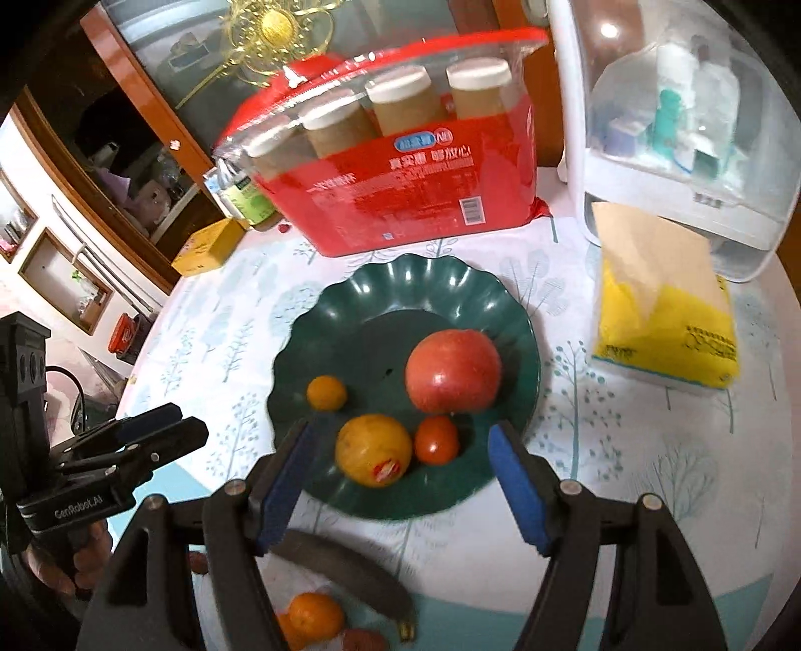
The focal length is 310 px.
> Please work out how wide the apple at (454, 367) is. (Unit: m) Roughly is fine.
Somewhere near 0.06 meters.
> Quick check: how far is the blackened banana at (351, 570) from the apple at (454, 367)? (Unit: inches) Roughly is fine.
Looks like 6 inches.
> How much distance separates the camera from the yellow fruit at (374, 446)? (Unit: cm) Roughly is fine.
That's 19 centimeters.
